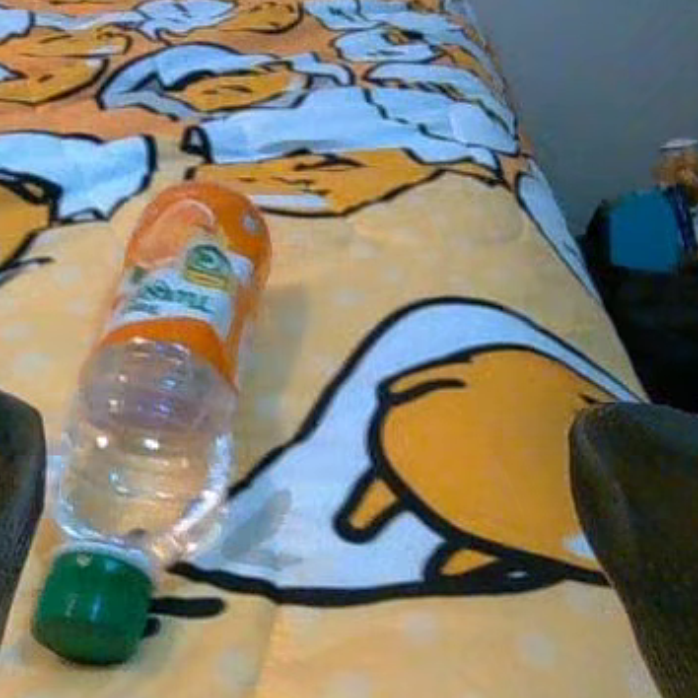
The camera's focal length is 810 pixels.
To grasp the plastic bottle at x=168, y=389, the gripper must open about 5 cm.
